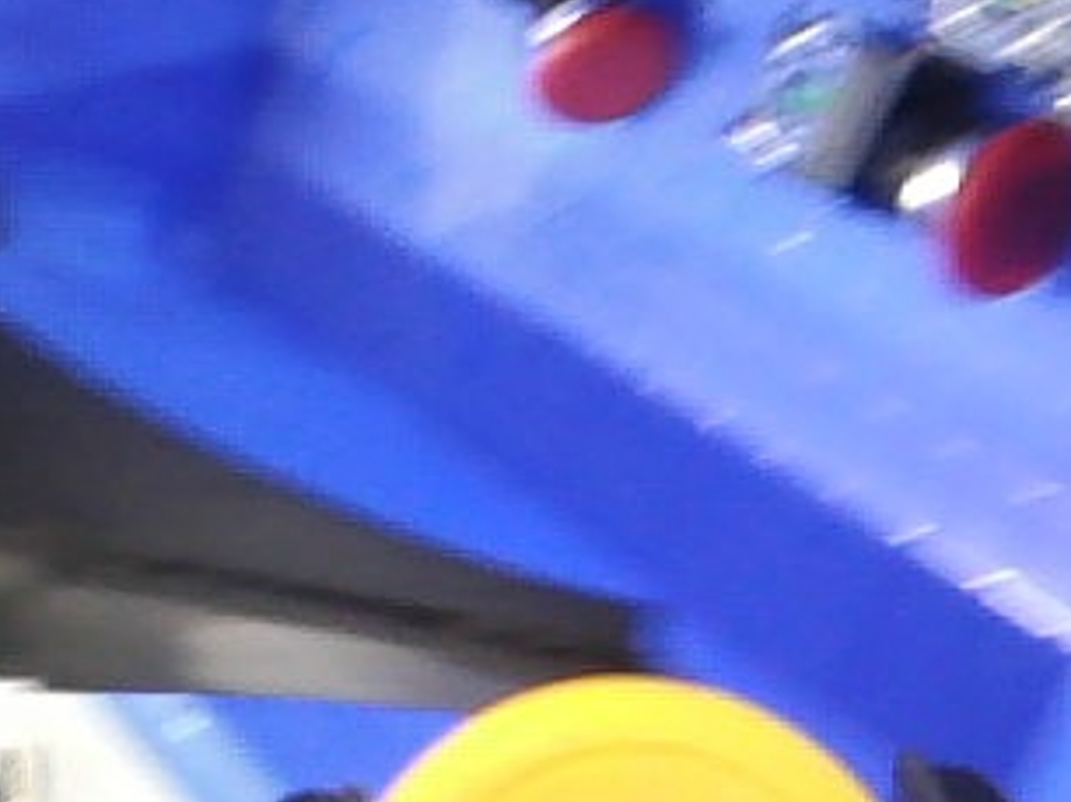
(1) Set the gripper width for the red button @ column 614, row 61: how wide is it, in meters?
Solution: 0.036m or so.
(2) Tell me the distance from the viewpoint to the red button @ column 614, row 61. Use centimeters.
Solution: Roughly 42.2cm from the viewpoint.
